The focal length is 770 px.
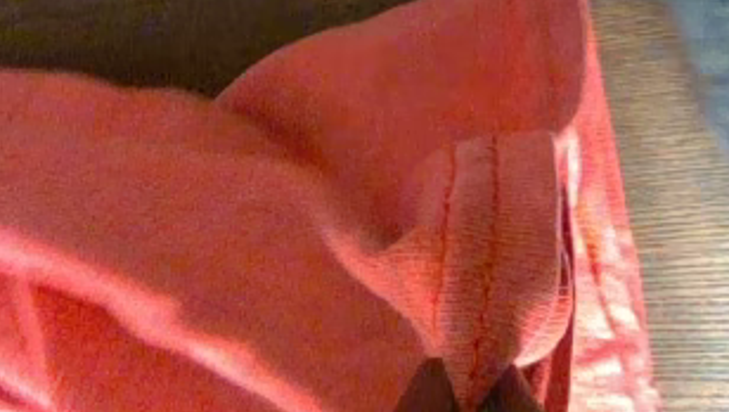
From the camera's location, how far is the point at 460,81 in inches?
7.60

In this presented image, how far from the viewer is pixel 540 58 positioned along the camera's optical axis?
0.18 m

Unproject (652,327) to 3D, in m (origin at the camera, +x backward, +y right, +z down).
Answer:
(-0.223, 0.085, 0.036)

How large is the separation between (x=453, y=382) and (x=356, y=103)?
12.8cm

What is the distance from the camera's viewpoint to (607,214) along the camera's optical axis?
7.98 inches

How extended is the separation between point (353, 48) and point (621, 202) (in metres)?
0.08

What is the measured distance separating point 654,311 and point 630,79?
72 mm

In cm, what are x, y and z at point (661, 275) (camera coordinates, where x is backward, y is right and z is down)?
(-21.4, 8.5, 2.0)

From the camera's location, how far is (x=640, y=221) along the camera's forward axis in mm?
208

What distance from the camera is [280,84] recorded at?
0.22 metres

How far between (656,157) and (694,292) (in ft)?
0.14

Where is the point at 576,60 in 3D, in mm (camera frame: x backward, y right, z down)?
(-180, 52, -35)

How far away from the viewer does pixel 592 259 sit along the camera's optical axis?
0.21 metres

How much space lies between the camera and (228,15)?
223 mm

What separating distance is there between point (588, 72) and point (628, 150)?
30 mm

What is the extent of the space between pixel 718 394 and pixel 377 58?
5.61 inches

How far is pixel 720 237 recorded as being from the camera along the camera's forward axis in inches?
7.97

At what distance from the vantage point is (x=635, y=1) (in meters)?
0.18
